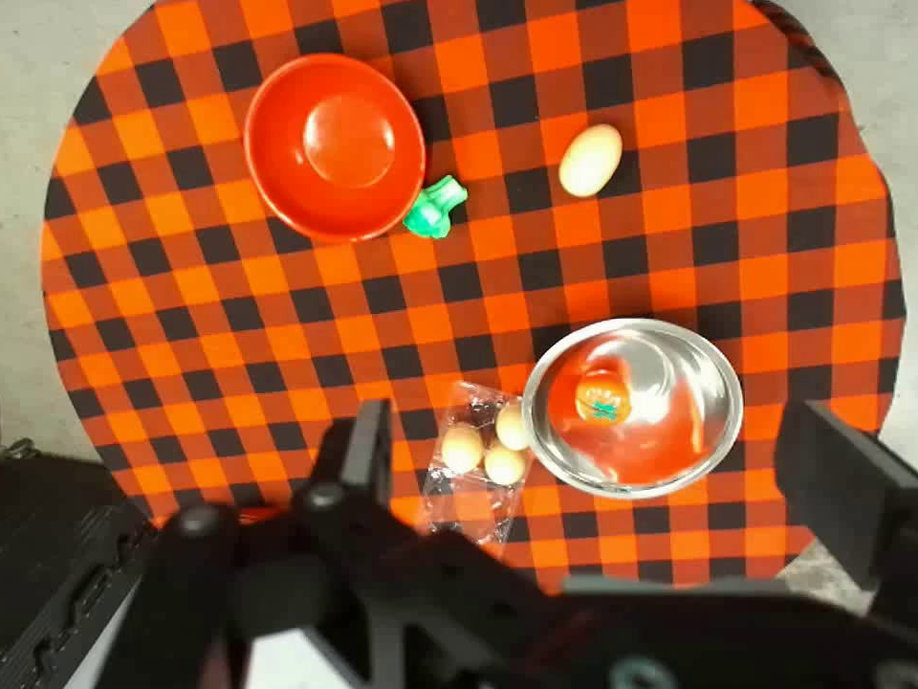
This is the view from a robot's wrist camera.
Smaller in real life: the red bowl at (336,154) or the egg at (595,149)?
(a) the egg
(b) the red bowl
(a) the egg
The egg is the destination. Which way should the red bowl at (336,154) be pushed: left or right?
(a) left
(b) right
(b) right
